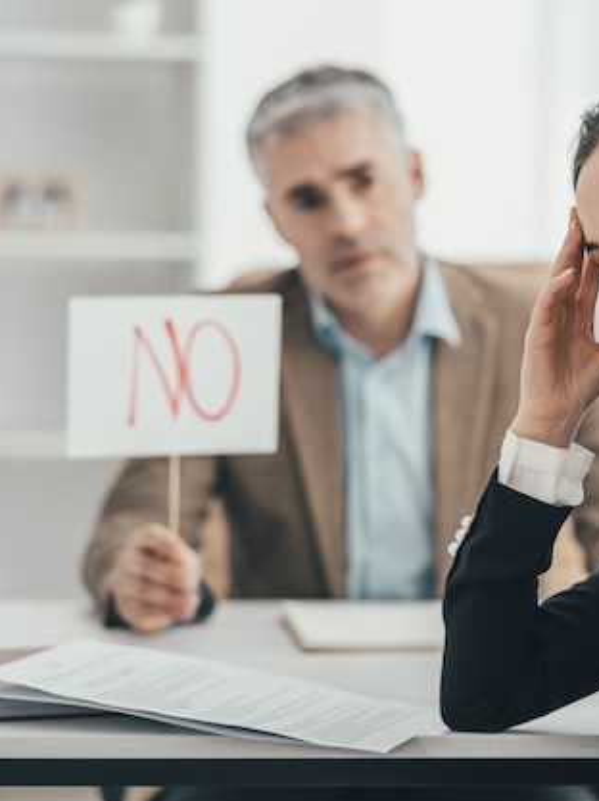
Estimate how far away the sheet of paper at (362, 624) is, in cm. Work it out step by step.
Edge pixels: (284, 627), (444, 627)
Real size ≈ 15.3 cm
Size in pixels = 444 − 284 = 160 px
Focal length ≈ 3410 px
Depth = focal length × real size ÷ size in pixels = 3410 × 15.3 ÷ 160 = 326.1 cm
